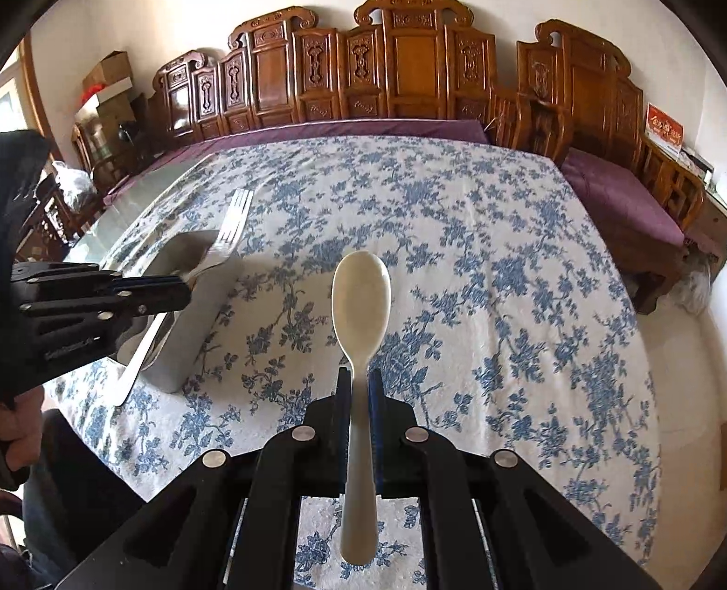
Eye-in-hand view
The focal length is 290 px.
Tell me the distance from the camera to the cream spoon at [361, 296].
a) 4.5 centimeters
b) 15.1 centimeters
c) 8.2 centimeters
-> b)
Tell me the distance from the camera to the surface at [183, 330].
a) 25.2 centimeters
b) 50.5 centimeters
-> a)
Tell me the distance from the camera to the surface at [355, 272].
a) 24.4 centimeters
b) 15.6 centimeters
-> b)
Tell me the distance from the camera to the surface at [531, 270].
a) 15.8 centimeters
b) 31.6 centimeters
-> b)
